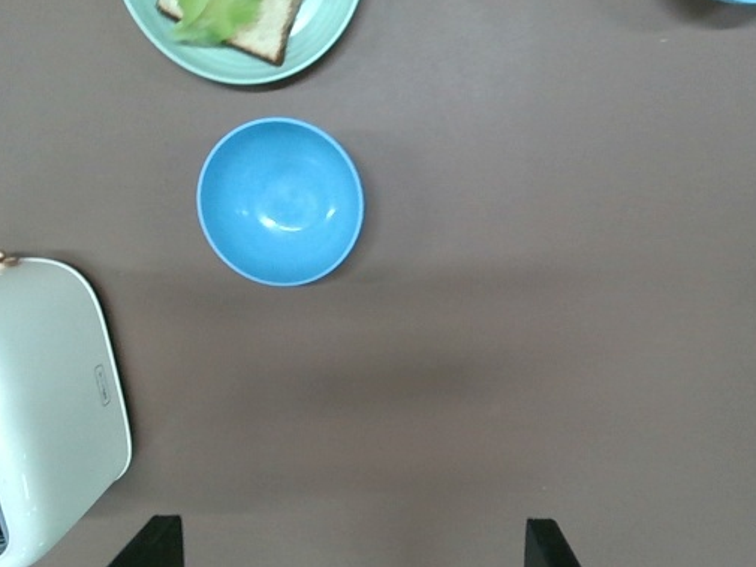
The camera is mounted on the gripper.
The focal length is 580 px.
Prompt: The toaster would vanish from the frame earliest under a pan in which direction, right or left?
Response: right

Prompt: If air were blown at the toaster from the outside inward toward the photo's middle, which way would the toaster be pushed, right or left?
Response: right

